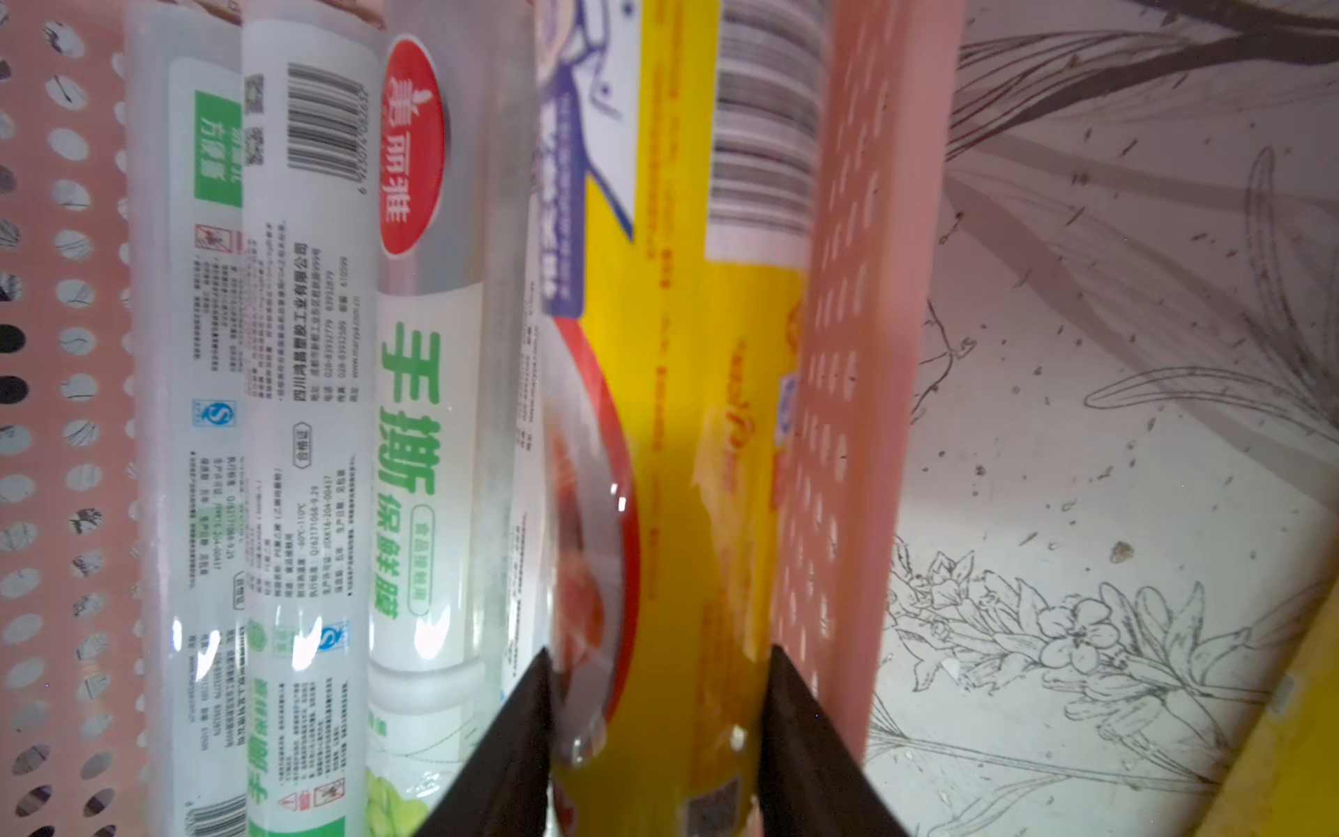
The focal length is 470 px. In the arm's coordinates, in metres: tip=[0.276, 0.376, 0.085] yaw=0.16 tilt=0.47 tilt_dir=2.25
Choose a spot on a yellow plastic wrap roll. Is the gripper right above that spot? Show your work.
Yellow plastic wrap roll: at (674, 434)
Where the gripper would land: (661, 678)
Error right in the picture ≈ 0.009 m
Error up in the picture ≈ 0.049 m
Picture right, in the arm's axes = (cos(yaw), sin(yaw)) = (cos(0.16), sin(0.16)) = (0.987, 0.159)
Picture up, in the arm's axes = (-sin(yaw), cos(yaw)) = (-0.159, 0.987)
Move = error right × picture right + error up × picture up = 0.009 × (0.987, 0.159) + 0.049 × (-0.159, 0.987) = (0.001, 0.050) m
New position = tip + move = (0.276, 0.376) + (0.001, 0.050) = (0.277, 0.426) m
Length of the move = √(0.001² + 0.050²) = 0.050 m
Lined up (within 0.02 m)? 0.050 ≥ 0.02, so no
